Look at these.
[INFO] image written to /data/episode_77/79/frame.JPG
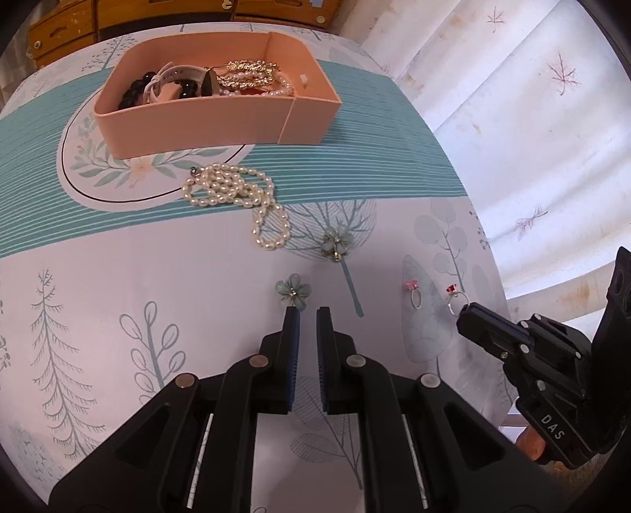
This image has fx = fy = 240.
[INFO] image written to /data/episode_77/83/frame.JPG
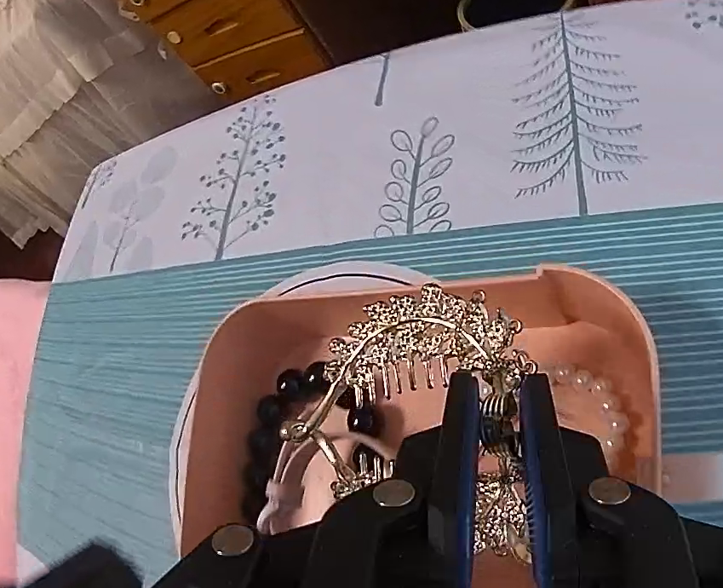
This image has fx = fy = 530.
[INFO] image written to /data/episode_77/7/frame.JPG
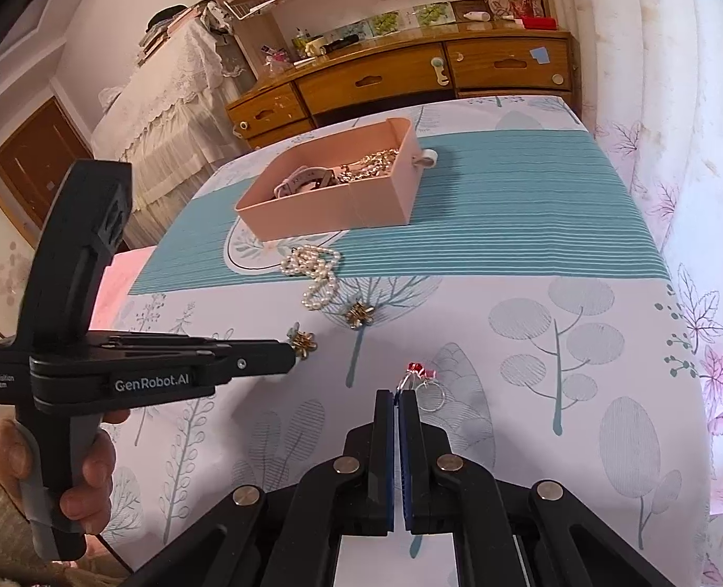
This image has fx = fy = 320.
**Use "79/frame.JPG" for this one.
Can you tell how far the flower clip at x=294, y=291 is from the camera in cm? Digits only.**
14.8

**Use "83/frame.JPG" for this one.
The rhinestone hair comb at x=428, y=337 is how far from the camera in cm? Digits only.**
13.5

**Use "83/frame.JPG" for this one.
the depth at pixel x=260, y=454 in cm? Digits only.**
22.9

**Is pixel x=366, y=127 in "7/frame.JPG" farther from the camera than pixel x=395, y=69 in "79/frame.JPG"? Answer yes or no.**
no

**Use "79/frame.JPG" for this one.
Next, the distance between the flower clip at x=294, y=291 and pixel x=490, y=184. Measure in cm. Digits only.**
37.7

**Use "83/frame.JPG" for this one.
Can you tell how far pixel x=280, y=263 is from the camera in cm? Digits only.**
28.3

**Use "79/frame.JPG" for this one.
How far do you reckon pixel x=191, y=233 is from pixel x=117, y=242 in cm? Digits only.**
5.2

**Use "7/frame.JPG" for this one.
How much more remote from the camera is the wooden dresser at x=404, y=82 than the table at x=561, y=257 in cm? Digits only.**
61.8

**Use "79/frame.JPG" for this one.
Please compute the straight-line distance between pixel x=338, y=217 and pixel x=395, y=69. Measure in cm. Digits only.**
55.7

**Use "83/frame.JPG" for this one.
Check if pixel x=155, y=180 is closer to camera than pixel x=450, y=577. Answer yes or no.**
no

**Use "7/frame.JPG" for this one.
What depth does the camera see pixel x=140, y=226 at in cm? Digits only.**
171.1

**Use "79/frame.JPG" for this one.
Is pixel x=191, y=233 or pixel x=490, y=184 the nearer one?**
pixel x=191, y=233

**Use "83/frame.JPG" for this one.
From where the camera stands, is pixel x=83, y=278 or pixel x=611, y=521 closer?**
pixel x=611, y=521

